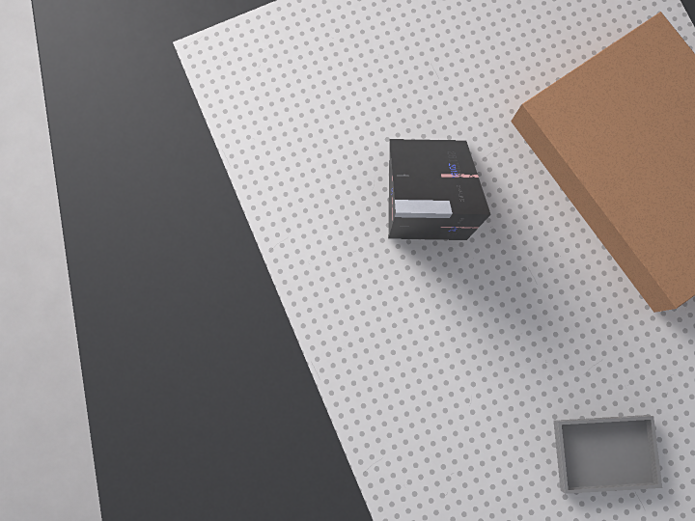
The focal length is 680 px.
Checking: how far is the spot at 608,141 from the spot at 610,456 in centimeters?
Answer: 24.0
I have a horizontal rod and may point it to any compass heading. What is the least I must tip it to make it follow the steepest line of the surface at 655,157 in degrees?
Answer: 0
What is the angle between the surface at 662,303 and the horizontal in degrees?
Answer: 90
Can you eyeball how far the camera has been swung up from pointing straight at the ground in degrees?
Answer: 9
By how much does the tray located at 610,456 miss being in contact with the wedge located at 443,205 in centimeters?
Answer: 15.4
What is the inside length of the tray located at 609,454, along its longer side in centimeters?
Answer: 6.7
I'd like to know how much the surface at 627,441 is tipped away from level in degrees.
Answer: 0
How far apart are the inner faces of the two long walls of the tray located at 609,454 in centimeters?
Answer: 4.7
